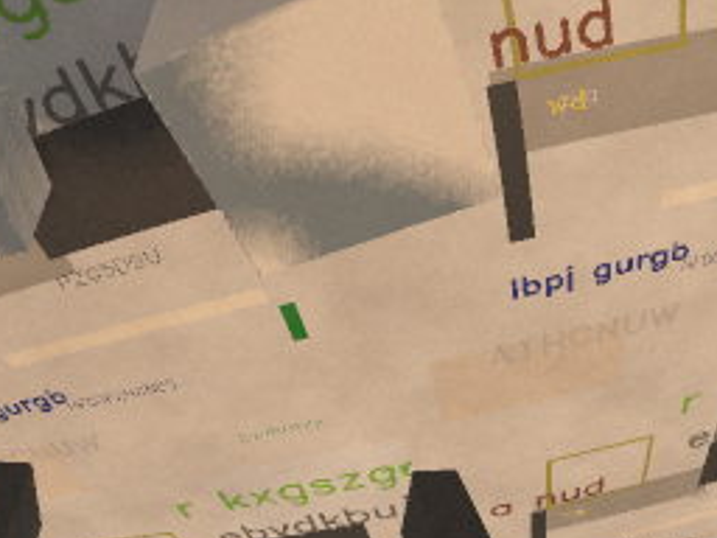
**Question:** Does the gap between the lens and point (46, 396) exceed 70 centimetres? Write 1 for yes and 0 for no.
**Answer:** 0

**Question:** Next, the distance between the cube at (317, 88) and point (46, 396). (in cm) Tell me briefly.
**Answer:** Between the cube at (317, 88) and point (46, 396), the distance is 20.6 centimetres.

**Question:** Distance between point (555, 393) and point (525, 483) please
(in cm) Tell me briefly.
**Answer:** The distance separating point (555, 393) and point (525, 483) is roughly 7.2 centimetres.

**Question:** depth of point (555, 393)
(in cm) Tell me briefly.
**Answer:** From the viewpoint of this photo, point (555, 393) is 31.3 centimetres away.

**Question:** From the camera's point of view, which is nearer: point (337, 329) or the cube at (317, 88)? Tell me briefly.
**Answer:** For point (337, 329) versus the cube at (317, 88), closer to the camera is the cube at (317, 88).

